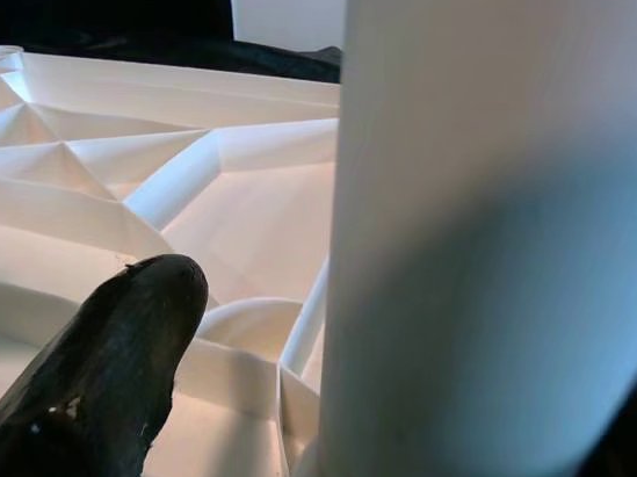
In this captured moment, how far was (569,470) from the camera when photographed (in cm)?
6.3

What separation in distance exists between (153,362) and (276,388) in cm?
6.9

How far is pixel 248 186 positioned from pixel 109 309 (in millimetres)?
206

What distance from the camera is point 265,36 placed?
687mm

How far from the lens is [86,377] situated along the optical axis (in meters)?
0.061

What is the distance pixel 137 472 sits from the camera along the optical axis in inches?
2.70

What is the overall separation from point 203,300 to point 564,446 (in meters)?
0.068

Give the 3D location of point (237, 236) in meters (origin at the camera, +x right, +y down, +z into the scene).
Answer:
(-0.040, -0.001, 0.230)

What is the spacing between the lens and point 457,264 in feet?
0.190

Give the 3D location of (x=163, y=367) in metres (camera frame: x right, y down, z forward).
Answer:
(-0.025, 0.021, 0.075)

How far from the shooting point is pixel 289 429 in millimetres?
136

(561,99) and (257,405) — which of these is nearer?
(561,99)

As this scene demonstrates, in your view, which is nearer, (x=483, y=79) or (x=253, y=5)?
(x=483, y=79)

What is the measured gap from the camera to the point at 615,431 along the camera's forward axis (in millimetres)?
62

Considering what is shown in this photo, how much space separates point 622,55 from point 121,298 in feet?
0.235

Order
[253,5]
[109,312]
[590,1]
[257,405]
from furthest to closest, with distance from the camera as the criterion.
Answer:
[253,5], [257,405], [109,312], [590,1]

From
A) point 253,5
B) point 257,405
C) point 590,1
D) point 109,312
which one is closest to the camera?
point 590,1

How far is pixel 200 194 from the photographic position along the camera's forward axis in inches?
10.25

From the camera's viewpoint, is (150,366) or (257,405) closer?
(150,366)

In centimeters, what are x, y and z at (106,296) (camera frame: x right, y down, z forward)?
(-3.4, 0.9, 7.3)

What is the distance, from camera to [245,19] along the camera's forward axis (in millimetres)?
687
